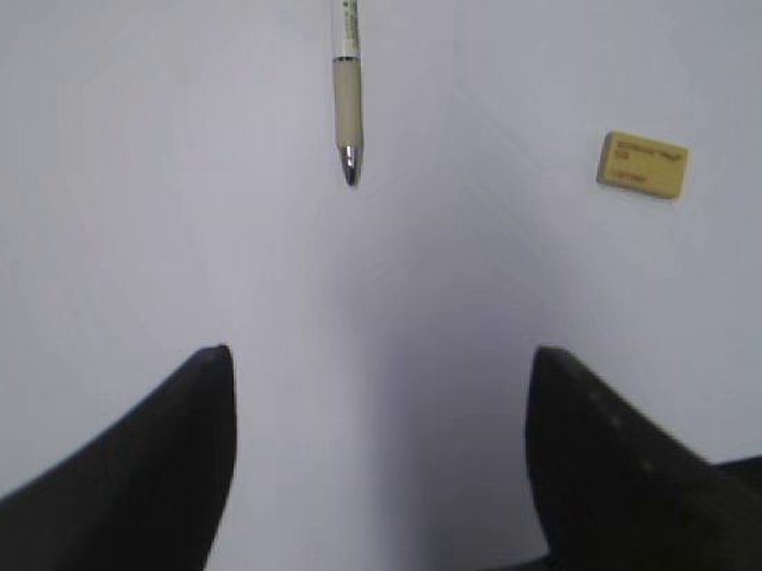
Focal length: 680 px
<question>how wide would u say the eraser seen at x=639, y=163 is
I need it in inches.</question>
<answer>0.8 inches.</answer>
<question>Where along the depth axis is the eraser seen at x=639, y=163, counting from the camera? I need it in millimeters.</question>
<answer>285 millimeters.</answer>
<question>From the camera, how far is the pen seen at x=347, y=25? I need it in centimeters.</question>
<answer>29.6 centimeters.</answer>
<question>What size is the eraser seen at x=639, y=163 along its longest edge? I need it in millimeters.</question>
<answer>34 millimeters.</answer>
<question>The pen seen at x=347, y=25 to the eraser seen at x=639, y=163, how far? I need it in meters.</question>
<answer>0.137 meters.</answer>
